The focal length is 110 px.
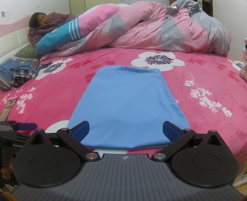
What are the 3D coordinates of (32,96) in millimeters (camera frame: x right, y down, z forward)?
(-367, 5, 345)

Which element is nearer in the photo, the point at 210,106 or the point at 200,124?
the point at 200,124

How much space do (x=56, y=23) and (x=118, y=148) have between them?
1355 millimetres

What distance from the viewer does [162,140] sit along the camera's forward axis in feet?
0.570

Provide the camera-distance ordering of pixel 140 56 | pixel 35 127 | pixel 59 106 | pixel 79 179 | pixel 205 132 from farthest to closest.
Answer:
pixel 140 56
pixel 59 106
pixel 35 127
pixel 205 132
pixel 79 179

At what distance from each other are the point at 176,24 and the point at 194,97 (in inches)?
22.14

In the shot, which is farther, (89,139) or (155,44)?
(155,44)

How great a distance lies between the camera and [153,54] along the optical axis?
22.44 inches

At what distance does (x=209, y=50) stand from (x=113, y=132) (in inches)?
31.19

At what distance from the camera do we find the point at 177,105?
0.763ft

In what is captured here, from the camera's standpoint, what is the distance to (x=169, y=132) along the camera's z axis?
4.26 inches

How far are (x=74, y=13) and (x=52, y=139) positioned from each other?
2496 mm

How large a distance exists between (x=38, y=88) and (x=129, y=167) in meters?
0.515

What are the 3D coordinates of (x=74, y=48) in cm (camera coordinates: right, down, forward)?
(-34.3, -31.6, 68.4)

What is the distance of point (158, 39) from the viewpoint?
59.4cm

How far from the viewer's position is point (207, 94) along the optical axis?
0.265 metres

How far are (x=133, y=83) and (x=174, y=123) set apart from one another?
0.171m

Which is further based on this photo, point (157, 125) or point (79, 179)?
point (157, 125)

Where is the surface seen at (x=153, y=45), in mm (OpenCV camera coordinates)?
(168, -295, 620)

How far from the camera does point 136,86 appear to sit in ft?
1.018

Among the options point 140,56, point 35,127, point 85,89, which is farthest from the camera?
point 140,56

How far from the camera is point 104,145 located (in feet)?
0.605

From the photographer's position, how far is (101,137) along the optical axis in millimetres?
197
